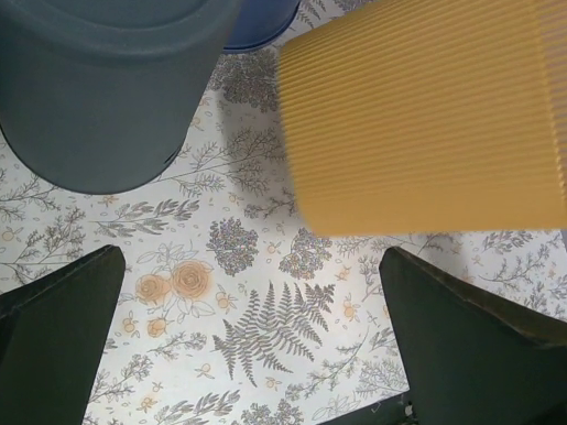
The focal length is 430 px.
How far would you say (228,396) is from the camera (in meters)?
0.440

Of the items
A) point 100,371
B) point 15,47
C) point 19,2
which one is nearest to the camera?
point 19,2

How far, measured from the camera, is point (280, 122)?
53.2 centimetres

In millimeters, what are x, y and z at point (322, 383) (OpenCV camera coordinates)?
(43, 192, 486)

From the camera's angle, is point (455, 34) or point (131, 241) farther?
point (131, 241)

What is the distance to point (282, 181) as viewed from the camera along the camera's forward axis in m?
0.511

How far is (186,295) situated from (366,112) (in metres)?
0.271

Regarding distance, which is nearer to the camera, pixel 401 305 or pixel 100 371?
pixel 401 305

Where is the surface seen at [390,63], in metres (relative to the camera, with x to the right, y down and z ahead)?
(0.064, -0.090, 0.257)

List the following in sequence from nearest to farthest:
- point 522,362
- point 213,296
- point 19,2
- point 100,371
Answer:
point 522,362 → point 19,2 → point 100,371 → point 213,296

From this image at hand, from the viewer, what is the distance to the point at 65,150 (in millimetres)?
324

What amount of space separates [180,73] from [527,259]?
617 millimetres

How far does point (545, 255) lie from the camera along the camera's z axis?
26.80 inches

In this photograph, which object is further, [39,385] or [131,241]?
[131,241]

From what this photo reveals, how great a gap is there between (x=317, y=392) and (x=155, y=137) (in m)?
0.330

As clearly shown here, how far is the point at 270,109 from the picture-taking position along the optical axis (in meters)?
0.521

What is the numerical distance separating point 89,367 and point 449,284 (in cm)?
10.1

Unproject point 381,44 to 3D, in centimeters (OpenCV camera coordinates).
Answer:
(6.0, -10.2, 26.1)

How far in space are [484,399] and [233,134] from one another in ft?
1.438

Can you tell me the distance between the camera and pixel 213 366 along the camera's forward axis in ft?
1.440

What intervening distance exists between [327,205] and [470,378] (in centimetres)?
22.0

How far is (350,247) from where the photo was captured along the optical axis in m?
0.534

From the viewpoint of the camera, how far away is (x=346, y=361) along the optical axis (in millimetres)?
504
